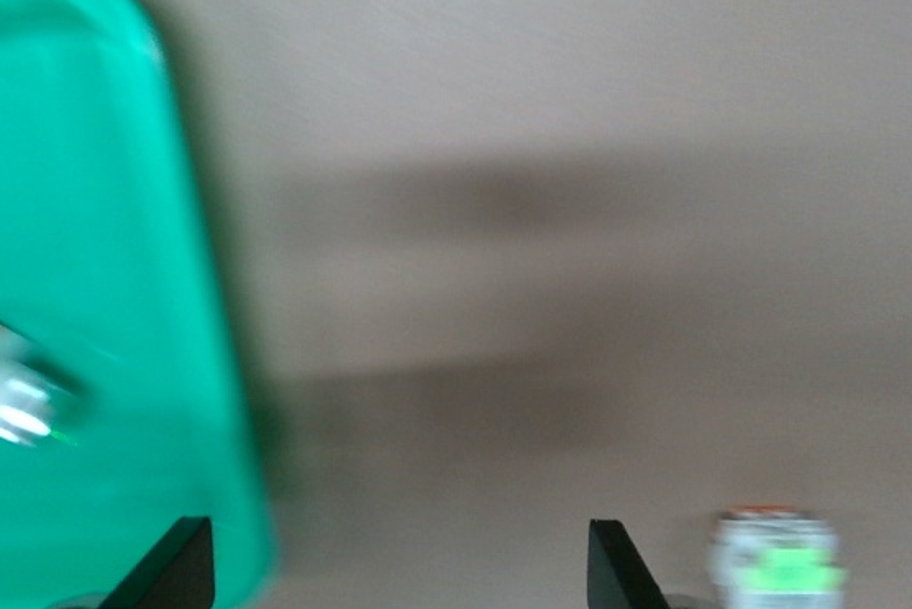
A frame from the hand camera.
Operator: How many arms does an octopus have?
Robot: Eight arms
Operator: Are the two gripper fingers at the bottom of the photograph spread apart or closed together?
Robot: Spread apart
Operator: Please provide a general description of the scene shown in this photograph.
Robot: The blurry photograph looks down on a plain greyish-brown surface crossed by soft shadows. A green tray with a shiny, silvery object on it extends out of view at the left, and a small pale item with a bright green patch lies at the lower right. Two dark gripper fingers are visible along the bottom edge.
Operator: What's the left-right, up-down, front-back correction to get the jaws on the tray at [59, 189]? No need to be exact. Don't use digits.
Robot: Left: one hundred forty-three millimetres, up: ninety-five millimetres and forward: ninety-six millimetres
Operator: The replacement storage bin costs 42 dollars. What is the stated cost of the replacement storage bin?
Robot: 42 dollars
